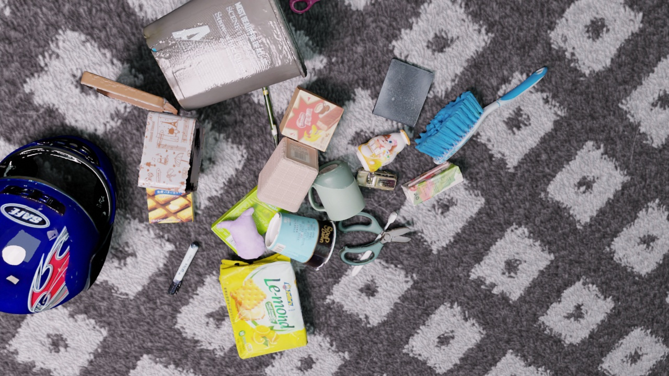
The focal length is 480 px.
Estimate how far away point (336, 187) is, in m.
0.96
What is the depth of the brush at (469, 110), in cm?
100.9
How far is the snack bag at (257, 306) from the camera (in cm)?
105.8
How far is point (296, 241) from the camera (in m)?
0.94
